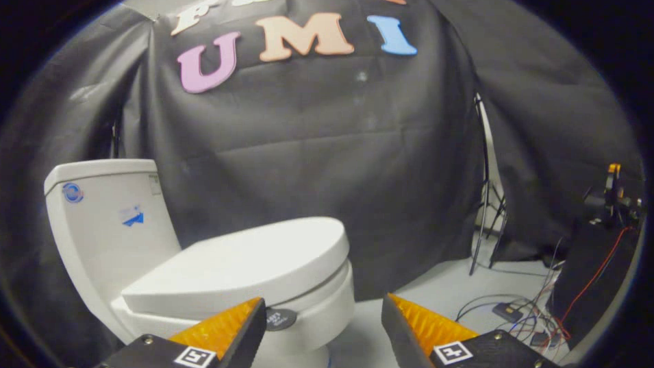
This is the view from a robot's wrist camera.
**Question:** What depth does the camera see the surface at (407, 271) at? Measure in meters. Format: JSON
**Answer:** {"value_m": 0.786}

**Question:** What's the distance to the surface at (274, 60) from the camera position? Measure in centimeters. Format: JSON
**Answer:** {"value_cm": 71.7}

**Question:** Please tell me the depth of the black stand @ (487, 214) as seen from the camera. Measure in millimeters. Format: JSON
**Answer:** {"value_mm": 890}

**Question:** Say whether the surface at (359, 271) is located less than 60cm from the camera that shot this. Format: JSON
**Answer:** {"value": false}

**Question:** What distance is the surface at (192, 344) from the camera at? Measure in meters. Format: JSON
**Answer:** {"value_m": 0.066}

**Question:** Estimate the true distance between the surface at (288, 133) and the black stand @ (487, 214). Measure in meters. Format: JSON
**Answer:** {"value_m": 0.986}

